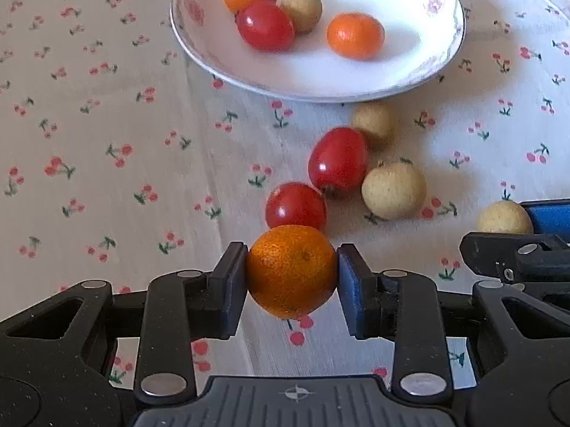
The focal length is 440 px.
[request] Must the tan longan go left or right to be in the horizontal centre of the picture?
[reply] left
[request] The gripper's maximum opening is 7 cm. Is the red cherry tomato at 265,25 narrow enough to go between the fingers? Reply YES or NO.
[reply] YES
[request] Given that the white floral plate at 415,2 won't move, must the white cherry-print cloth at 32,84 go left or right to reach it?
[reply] right
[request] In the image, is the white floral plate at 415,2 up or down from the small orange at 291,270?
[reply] up
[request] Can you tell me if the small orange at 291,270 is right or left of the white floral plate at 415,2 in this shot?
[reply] left
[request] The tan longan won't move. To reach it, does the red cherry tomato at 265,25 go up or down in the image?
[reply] down
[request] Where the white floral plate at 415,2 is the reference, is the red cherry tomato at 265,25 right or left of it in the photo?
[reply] left
